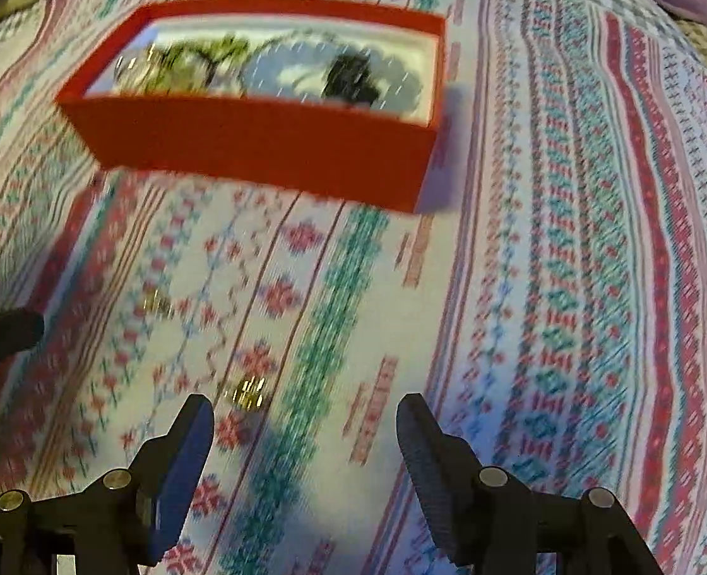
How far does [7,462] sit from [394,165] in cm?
24.2

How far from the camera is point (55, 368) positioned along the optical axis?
149 mm

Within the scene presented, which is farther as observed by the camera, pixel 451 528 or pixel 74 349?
pixel 74 349

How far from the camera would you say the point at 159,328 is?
0.523 feet

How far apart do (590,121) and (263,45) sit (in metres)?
0.216

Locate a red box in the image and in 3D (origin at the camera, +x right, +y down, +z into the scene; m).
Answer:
(255, 148), at (-0.043, -0.063, 0.164)

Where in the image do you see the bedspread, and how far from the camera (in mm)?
(572, 318), 163 mm

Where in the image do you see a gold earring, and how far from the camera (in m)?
(247, 392), 0.152 m

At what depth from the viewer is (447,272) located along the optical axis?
6.79 inches

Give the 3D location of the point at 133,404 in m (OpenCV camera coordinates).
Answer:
(-0.096, 0.051, 0.145)

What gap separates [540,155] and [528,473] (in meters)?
0.169

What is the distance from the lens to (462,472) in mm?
79

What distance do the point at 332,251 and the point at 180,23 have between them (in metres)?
0.181

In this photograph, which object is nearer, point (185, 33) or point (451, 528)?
point (451, 528)

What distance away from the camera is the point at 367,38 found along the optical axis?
0.599ft

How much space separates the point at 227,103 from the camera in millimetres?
140

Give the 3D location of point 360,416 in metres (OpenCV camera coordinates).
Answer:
(0.004, 0.051, 0.148)

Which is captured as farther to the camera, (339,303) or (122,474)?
(339,303)

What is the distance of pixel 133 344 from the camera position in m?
0.156

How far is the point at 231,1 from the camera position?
177 millimetres
